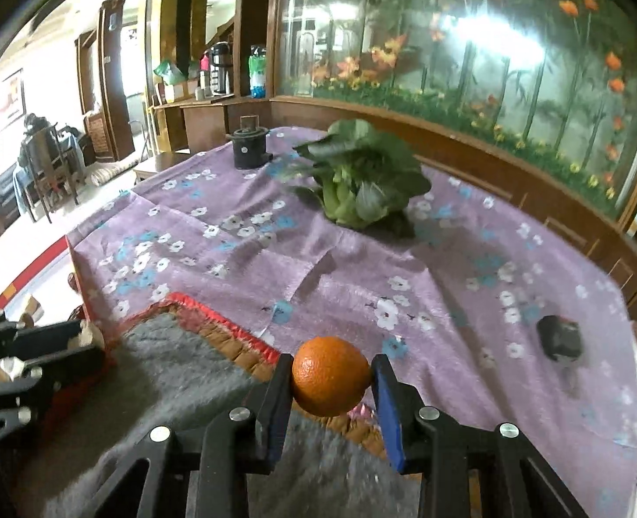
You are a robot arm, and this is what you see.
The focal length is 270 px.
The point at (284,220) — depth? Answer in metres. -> about 0.313 meters
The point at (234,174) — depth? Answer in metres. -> about 0.414 meters
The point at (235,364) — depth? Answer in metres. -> about 0.168 meters
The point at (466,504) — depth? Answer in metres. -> about 0.033 meters
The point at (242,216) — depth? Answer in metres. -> about 0.316 meters
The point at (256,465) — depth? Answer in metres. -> about 0.056 meters
